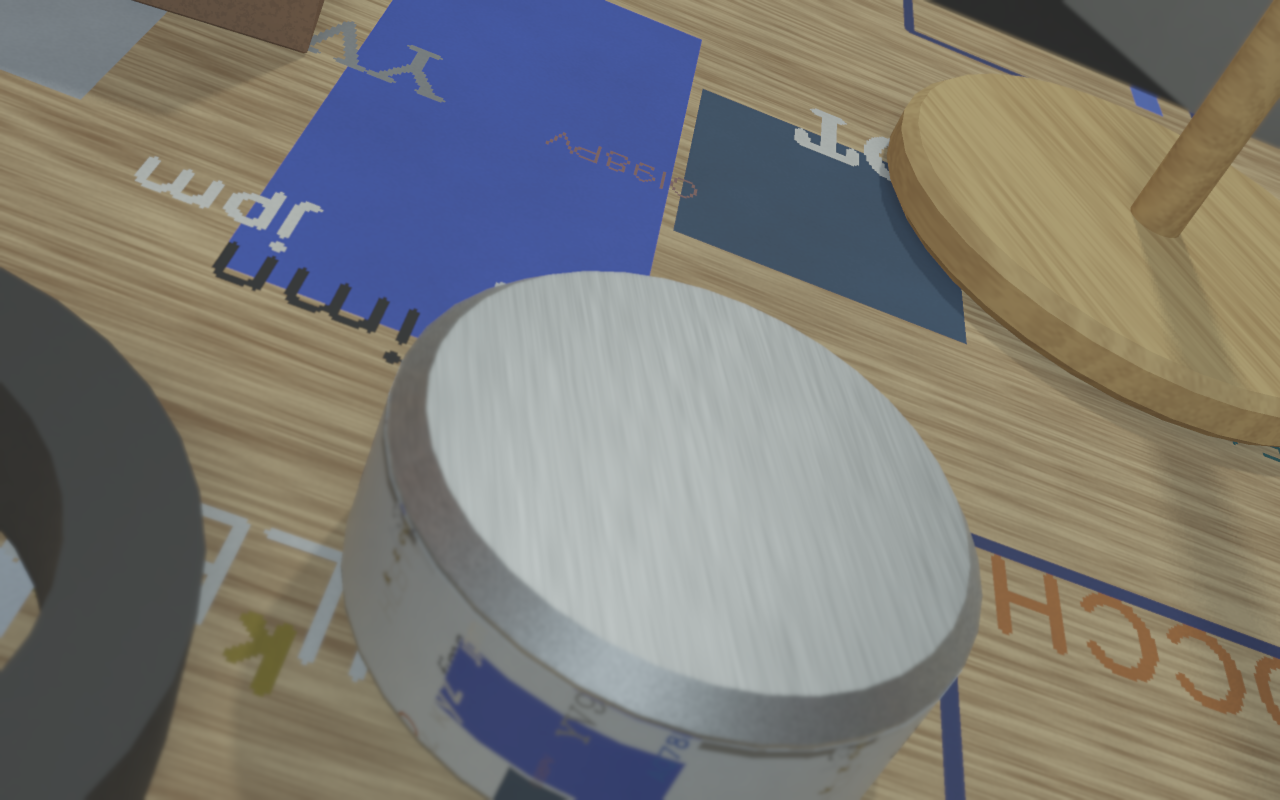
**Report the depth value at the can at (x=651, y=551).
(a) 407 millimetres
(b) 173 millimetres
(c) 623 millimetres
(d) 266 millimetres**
b

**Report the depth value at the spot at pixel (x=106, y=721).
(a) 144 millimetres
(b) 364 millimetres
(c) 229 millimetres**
a

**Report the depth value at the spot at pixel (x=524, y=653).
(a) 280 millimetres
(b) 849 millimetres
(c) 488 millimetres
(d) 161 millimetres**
d

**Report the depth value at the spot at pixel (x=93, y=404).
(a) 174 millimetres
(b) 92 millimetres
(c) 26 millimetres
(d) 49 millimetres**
a

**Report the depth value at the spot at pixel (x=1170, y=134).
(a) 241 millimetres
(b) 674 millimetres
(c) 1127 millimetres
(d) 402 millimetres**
d

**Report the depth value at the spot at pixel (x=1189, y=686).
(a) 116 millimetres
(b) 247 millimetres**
b

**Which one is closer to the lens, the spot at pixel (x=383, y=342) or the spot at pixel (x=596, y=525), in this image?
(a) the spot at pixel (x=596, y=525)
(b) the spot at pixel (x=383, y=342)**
a

